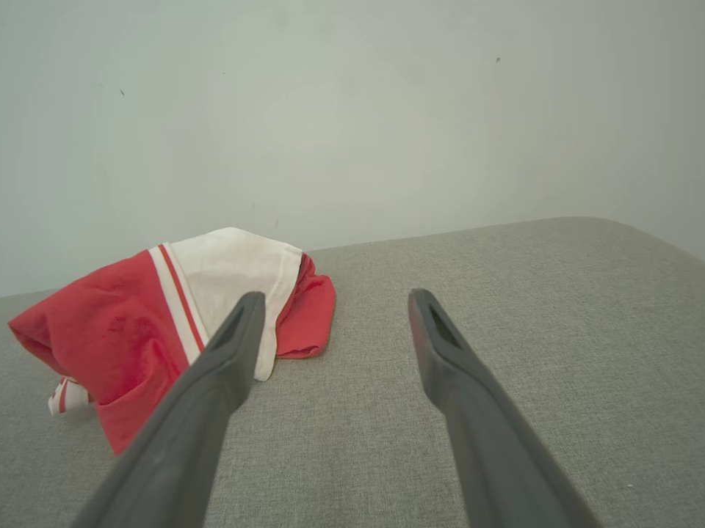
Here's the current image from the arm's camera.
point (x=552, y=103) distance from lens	56.1 cm.
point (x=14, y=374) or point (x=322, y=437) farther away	Point (x=14, y=374).
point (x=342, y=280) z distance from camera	38.3 cm.
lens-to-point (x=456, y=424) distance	7.4 cm.
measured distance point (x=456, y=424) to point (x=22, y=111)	79.7 cm.
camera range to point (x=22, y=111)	57.3 cm.
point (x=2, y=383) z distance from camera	29.9 cm.
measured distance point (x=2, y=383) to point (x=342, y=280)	32.6 cm.
